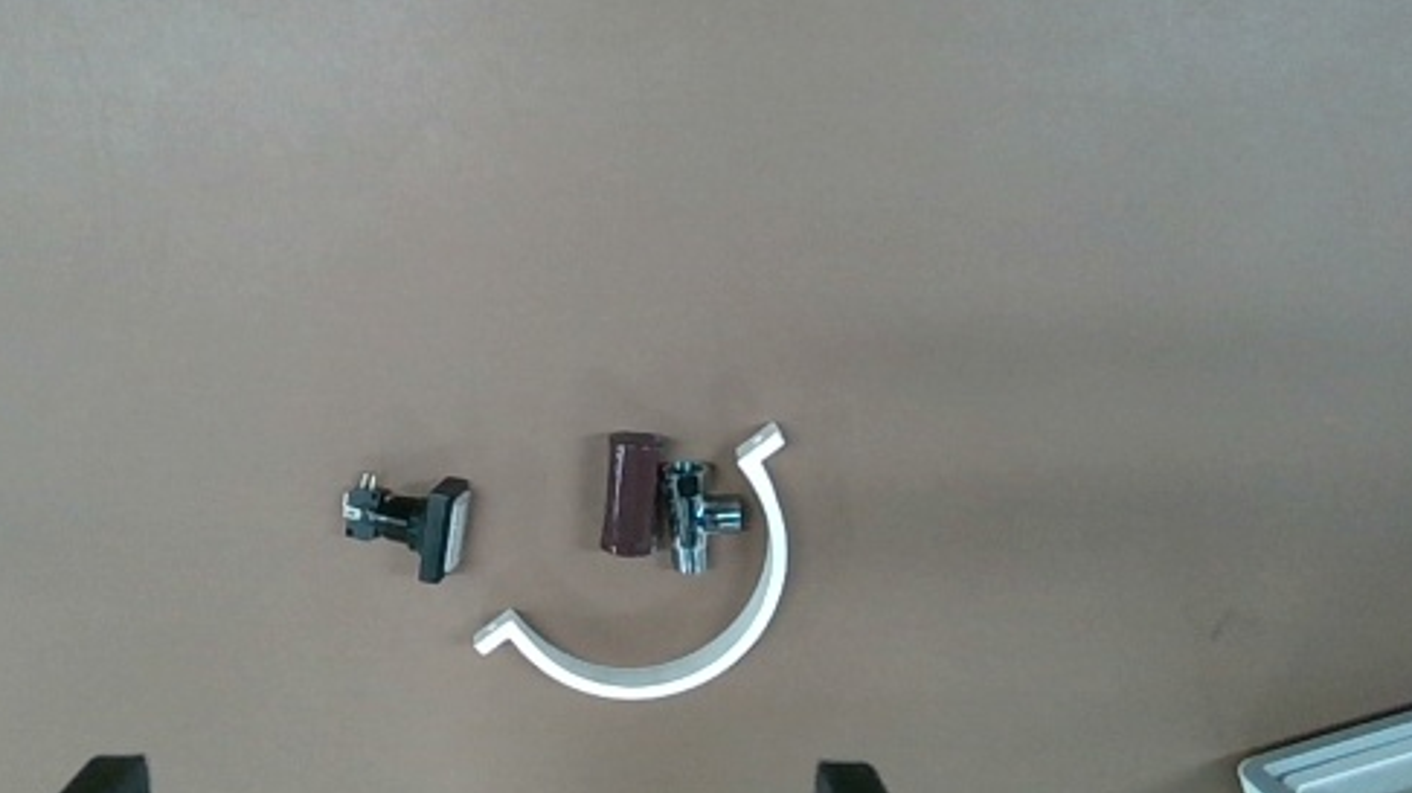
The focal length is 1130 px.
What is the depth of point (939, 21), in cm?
54.9
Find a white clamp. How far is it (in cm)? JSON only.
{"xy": [623, 684], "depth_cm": 60.9}
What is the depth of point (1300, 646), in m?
0.61
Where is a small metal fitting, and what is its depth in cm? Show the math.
Position in the image: (431, 524)
Edges: (346, 526), (462, 530)
Span in pixels = √((462 - 346)² + (530 - 526)²) = 116 px
Real span ≈ 6.4 cm
Distance from the camera = focal length · real span / span in pixels = 1130 · 6.4 / 116 = 62.3 cm
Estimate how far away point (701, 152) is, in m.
0.57
